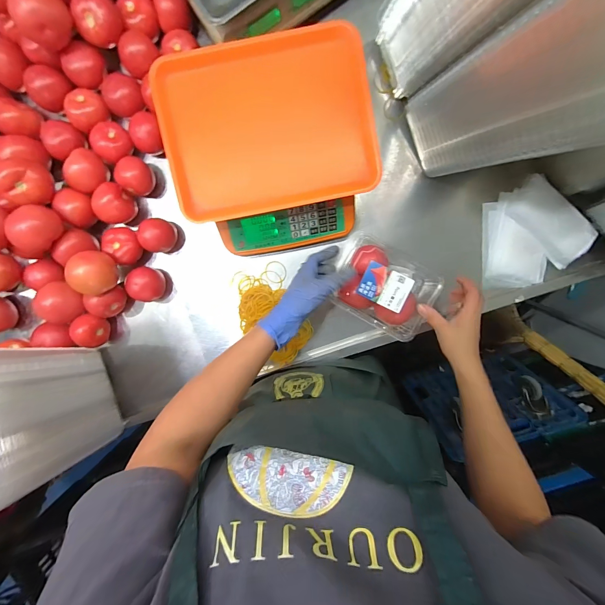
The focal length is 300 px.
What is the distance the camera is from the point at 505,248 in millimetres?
560

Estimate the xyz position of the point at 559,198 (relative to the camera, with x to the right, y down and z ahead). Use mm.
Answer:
(455, -184, 537)

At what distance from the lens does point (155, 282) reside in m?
0.54

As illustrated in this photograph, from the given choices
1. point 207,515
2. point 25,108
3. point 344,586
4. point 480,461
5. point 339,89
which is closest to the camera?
point 344,586

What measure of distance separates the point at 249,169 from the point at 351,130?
0.17 meters

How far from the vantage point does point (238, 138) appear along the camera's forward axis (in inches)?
18.92

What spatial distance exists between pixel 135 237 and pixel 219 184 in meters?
0.18

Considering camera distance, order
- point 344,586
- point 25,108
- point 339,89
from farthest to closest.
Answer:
point 25,108 → point 339,89 → point 344,586

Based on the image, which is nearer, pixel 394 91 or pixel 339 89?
pixel 339 89

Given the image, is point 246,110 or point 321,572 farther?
point 246,110

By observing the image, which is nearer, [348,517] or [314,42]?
[348,517]

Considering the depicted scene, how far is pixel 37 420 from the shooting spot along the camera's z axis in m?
0.38

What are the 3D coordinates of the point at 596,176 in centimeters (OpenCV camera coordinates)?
(43.8, -18.7, 45.1)

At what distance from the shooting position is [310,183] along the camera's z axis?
0.50 m

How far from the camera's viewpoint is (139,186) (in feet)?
1.70

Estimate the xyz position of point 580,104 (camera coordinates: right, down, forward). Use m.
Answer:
(0.241, -0.171, 0.262)

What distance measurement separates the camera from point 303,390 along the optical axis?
432 mm

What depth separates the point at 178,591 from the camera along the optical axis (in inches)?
6.99

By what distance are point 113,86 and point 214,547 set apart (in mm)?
633

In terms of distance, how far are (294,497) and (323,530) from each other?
29mm

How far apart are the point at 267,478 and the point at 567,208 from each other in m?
0.66

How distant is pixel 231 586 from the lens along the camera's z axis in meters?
0.18

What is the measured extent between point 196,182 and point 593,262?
718 mm
